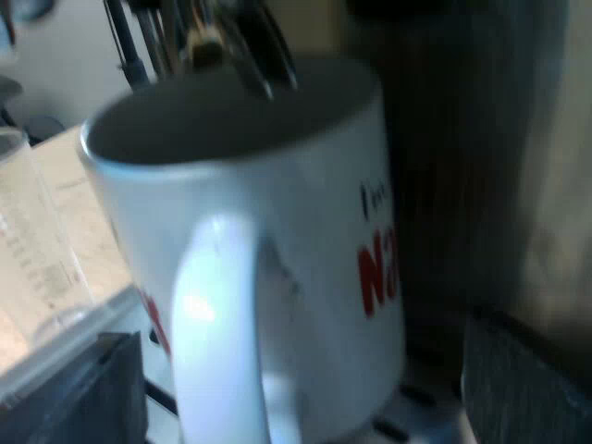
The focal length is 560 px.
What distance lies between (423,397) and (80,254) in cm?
28.5

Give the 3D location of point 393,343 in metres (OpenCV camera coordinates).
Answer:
(0.028, 0.034, 0.175)

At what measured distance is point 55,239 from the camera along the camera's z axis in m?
0.292

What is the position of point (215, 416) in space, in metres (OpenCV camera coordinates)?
(-0.016, 0.034, 0.104)

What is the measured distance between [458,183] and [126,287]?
16.2 cm

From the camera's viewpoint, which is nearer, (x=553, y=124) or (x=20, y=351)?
(x=553, y=124)

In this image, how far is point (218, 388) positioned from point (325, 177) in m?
0.053

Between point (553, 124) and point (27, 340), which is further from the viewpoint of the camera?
point (27, 340)

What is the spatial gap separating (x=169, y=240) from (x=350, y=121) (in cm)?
5.0

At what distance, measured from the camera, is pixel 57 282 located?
29.7cm

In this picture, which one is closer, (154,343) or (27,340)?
(154,343)

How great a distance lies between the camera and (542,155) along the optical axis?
0.154 m

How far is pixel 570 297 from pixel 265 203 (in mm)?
103

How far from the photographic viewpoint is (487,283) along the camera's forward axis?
189 mm

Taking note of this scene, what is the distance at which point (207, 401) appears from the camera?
0.341ft

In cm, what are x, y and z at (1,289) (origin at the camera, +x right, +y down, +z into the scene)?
(-15.8, 3.0, 29.7)

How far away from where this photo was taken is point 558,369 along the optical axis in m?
0.084

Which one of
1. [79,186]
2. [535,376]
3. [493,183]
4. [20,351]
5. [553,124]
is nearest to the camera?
[535,376]

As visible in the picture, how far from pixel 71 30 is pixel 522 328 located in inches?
96.13

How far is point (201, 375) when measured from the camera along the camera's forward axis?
104mm

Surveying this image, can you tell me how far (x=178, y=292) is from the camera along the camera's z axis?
10.9cm

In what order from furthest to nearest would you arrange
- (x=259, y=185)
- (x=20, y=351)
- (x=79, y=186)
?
(x=79, y=186)
(x=20, y=351)
(x=259, y=185)

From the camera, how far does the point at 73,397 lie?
0.263 feet
